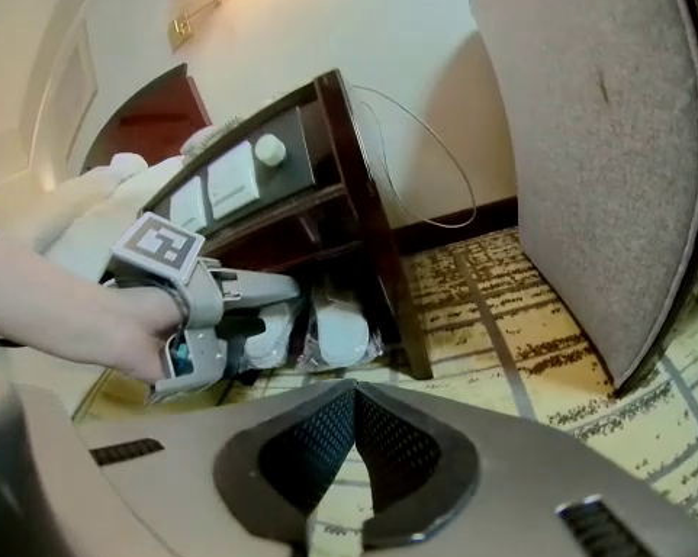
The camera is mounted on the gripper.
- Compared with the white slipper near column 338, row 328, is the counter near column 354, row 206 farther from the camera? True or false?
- False.
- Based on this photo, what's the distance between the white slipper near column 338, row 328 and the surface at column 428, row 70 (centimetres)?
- The distance is about 75.2 cm.
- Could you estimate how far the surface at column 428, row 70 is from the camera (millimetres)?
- 473 mm, roughly.
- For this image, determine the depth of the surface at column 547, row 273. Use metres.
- 0.413 m or so.
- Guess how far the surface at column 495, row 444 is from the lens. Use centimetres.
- Approximately 4.6 cm.
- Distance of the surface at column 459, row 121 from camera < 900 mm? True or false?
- True.
